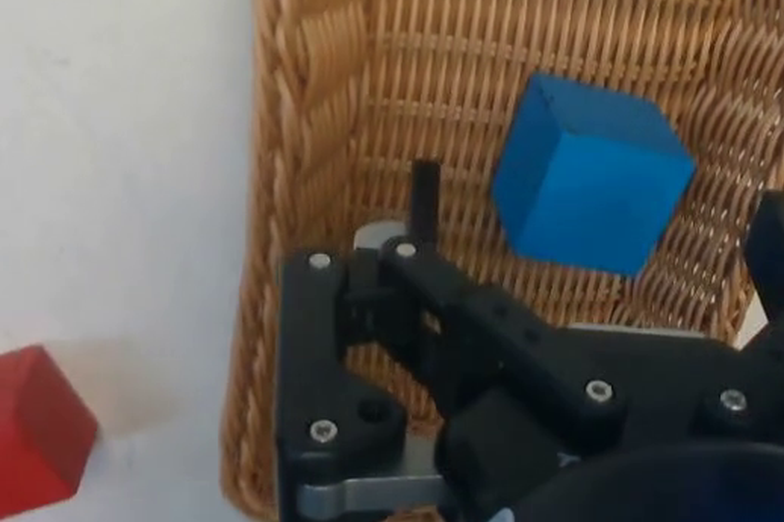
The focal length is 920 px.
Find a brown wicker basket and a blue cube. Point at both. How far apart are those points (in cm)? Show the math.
Brown wicker basket: pixel (318, 129), depth ≈ 31.1 cm
Blue cube: pixel (592, 176), depth ≈ 30.8 cm
Offset across the image ≈ 9.3 cm
Depth offset = 31.1 - 30.8 = 0.3 cm
Total distance = sqrt(offset across the image^2 + depth offset^2) = sqrt(9.3^2 + 0.3^2) = 9.3 cm
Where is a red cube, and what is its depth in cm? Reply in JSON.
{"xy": [38, 431], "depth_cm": 37.6}
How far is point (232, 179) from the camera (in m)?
0.366
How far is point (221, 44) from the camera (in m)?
0.335
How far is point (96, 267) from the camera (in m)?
0.381
